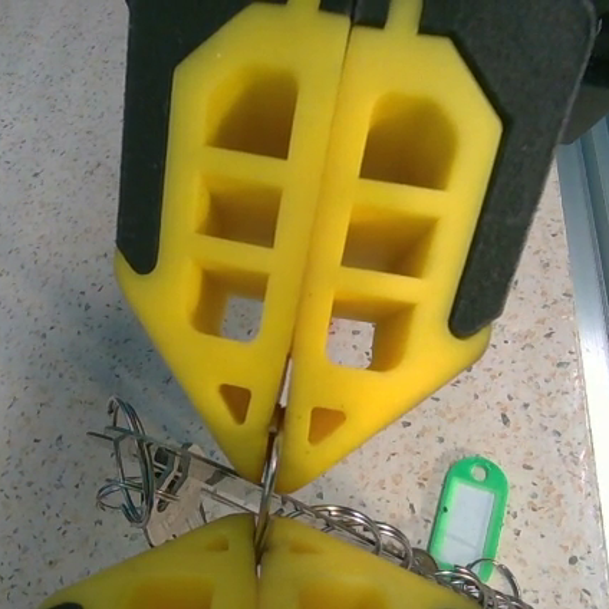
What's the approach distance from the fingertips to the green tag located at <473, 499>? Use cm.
9 cm

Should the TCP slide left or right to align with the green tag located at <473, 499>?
right

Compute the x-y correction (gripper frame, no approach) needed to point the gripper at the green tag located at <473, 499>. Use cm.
right: 8 cm, then down: 7 cm

